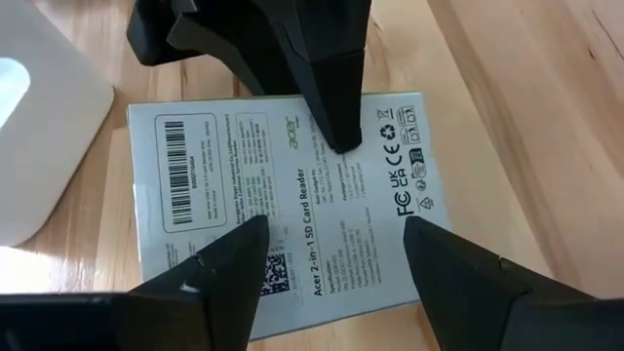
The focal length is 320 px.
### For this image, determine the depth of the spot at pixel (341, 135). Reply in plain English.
In this image, the depth of the spot at pixel (341, 135) is roughly 4.2in.

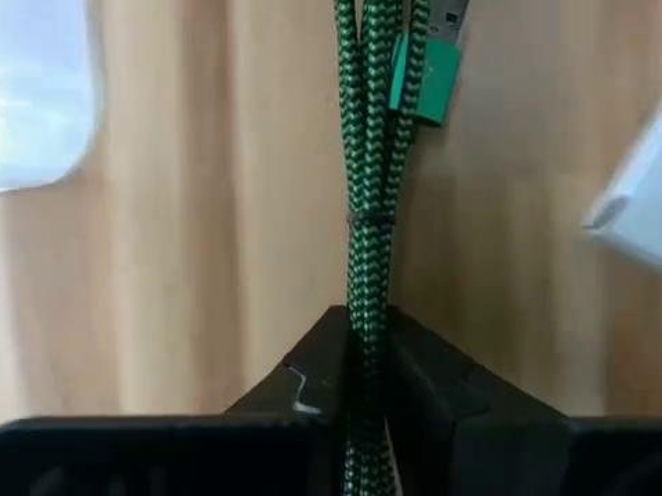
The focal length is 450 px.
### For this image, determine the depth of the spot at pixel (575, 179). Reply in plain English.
In this image, the depth of the spot at pixel (575, 179) is roughly 3.9in.

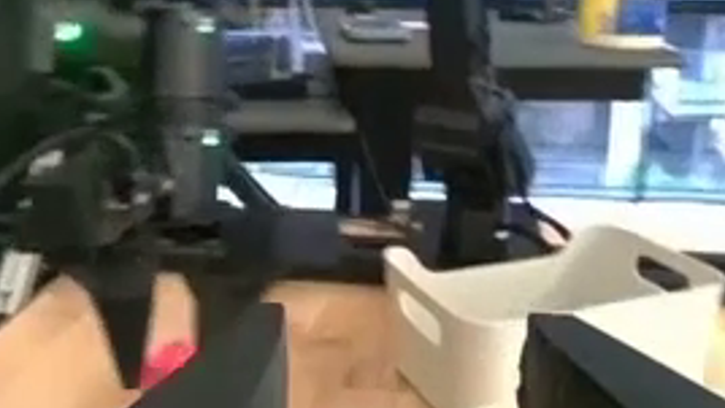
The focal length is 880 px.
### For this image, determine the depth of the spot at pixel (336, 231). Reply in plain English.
In this image, the depth of the spot at pixel (336, 231) is roughly 31.7in.

